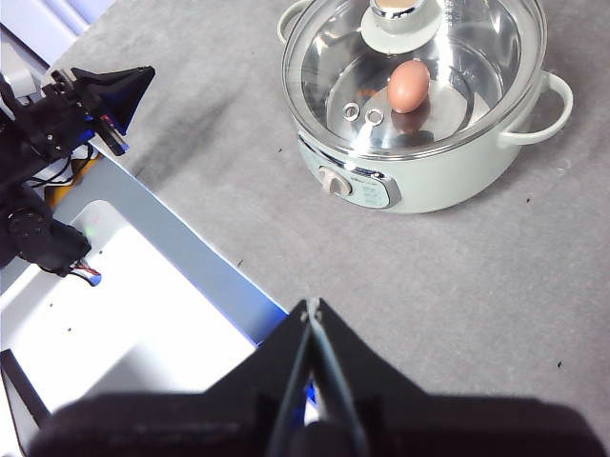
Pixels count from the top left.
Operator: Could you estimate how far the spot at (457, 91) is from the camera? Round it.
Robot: Approximately 0.49 m.
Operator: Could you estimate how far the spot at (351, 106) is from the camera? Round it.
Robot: Approximately 0.50 m.
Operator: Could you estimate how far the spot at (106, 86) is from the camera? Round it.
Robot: Approximately 0.47 m.
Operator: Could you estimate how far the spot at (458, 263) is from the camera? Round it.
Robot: Approximately 0.45 m.
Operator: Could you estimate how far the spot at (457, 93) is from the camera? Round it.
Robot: Approximately 0.49 m.
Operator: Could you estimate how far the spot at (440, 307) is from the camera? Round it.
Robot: Approximately 0.44 m.
